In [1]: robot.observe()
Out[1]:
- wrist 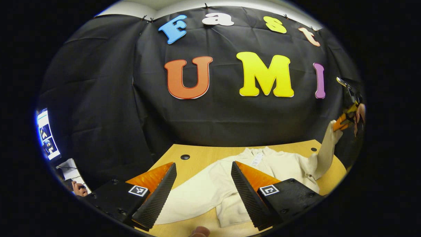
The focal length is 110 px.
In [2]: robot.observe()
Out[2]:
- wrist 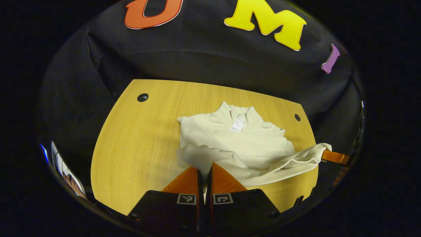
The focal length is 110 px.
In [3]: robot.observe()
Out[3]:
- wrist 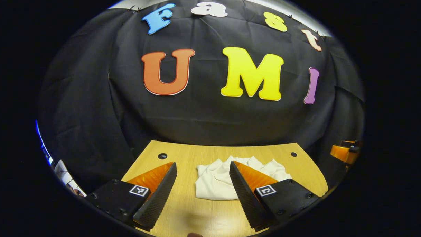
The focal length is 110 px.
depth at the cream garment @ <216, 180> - 15.7 inches.
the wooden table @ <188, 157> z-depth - 23.9 inches.
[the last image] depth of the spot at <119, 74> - 23.4 inches.
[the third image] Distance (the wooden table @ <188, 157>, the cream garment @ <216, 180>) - 10.2 inches.
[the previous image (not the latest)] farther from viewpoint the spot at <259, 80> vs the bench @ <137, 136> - The spot at <259, 80>.
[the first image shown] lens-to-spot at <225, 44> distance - 20.4 inches.
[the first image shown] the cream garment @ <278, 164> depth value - 16.0 inches.
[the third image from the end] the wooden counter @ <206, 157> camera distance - 21.8 inches.
